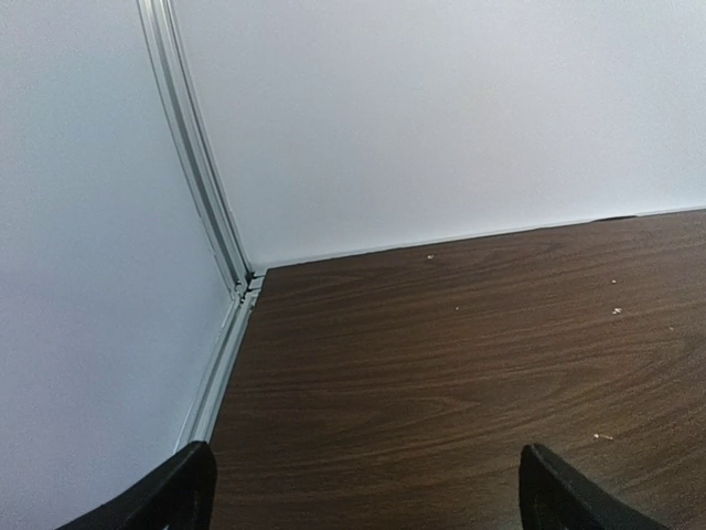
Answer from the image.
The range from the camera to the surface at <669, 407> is 194 millimeters.
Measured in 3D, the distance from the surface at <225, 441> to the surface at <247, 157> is 318 millimeters.
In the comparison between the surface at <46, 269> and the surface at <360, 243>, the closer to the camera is the surface at <46, 269>.
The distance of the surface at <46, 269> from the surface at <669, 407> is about 439 millimeters.
